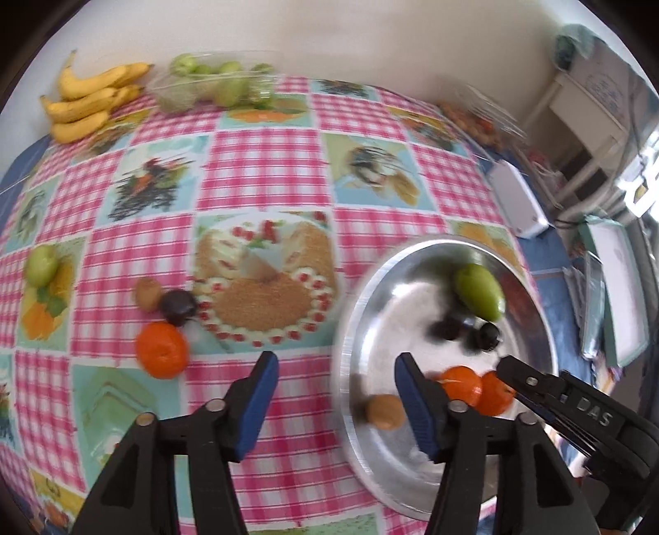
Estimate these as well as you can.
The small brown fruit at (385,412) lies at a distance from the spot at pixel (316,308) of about nine centimetres.
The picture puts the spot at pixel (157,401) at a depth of thirteen centimetres.
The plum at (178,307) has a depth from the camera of fourteen centimetres.
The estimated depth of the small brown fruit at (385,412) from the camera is fifteen centimetres.
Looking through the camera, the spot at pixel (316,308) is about eighteen centimetres away.
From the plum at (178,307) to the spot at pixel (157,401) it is seven centimetres.
